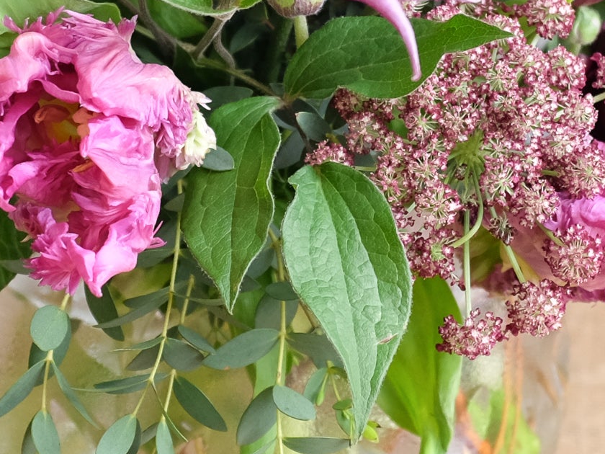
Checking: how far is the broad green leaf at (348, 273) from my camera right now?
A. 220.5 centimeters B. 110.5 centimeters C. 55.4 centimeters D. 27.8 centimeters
C
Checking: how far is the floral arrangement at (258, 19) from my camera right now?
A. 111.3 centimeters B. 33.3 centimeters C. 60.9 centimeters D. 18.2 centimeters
C
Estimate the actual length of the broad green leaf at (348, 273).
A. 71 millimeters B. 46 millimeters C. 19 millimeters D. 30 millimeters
A
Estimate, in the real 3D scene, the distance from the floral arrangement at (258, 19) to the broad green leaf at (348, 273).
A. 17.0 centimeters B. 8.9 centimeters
B
